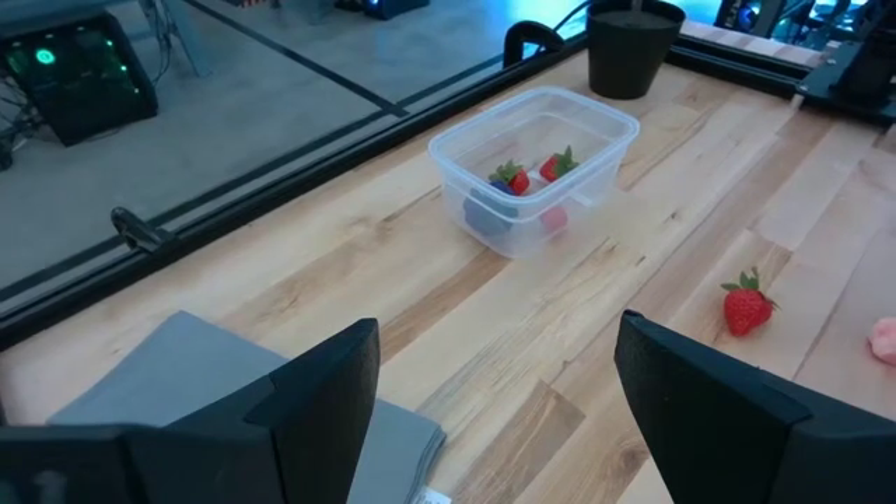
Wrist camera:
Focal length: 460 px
Relative to the TCP, is the strawberry at x=748, y=305 off to the right? -> Yes
The strawberry at x=748, y=305: still ahead of the fingertips after they advance 9.6 centimeters in the direction they face? -> Yes
